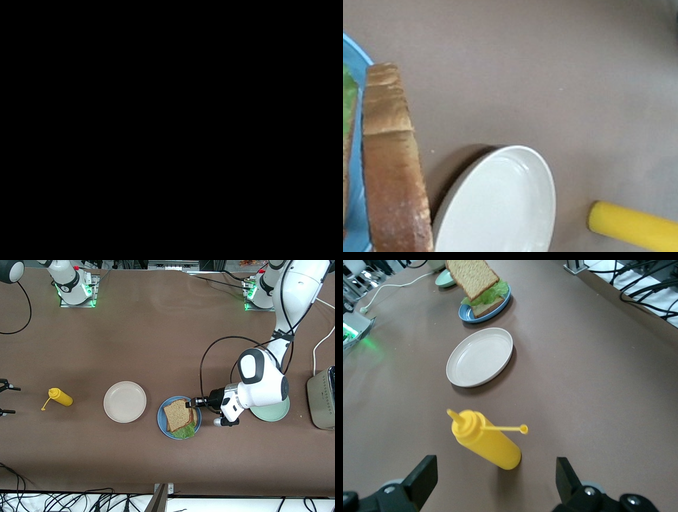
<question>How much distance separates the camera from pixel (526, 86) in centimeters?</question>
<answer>51.9</answer>
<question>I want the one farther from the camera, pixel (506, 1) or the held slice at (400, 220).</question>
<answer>pixel (506, 1)</answer>
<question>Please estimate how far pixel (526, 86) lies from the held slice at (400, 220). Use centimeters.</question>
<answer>40.7</answer>
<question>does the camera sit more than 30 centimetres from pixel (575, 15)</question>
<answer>yep</answer>
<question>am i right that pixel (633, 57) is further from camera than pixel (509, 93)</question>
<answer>yep</answer>
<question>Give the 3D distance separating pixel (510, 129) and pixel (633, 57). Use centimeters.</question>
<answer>32.2</answer>
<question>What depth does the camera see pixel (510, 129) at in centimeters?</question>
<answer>50.9</answer>
